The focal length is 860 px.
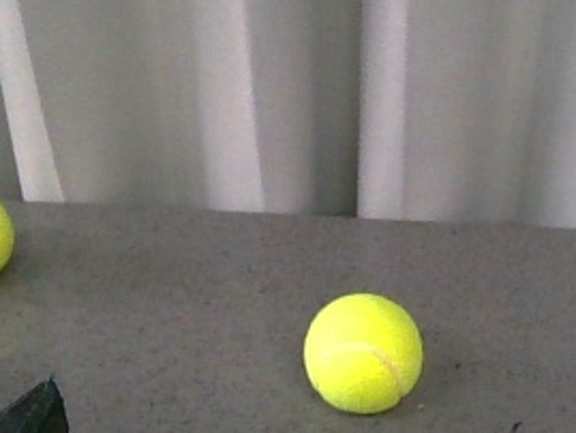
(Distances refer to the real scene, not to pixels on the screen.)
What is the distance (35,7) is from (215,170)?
0.183 metres

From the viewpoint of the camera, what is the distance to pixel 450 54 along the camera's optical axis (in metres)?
0.615

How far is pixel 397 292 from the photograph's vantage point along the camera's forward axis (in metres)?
0.600

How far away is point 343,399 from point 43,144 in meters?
0.348

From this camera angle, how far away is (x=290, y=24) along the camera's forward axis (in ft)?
2.038

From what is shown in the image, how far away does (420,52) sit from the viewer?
1.986 ft

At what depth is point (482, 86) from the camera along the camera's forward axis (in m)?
0.640

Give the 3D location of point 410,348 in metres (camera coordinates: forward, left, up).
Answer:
(0.475, -0.069, -0.074)

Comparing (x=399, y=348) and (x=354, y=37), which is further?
(x=354, y=37)

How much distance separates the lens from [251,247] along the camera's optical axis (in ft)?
2.168

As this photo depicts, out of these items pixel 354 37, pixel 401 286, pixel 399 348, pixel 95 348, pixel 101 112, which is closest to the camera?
pixel 399 348

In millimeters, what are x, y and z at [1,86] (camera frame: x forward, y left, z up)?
(696, 229, 104)

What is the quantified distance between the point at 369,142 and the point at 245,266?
136mm

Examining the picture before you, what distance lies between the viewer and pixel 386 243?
65.9 centimetres

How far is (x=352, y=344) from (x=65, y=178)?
34.2 cm

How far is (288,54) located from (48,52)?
0.586ft

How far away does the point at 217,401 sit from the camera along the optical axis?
0.507m

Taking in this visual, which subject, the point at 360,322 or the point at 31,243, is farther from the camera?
the point at 31,243

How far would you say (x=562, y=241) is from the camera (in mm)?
656

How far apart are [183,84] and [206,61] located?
0.042 metres

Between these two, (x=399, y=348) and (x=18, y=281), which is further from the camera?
(x=18, y=281)

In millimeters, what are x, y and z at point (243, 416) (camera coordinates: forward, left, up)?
(495, 26, -116)

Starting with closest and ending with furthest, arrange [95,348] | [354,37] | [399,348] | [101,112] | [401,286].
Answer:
[399,348] → [95,348] → [401,286] → [354,37] → [101,112]
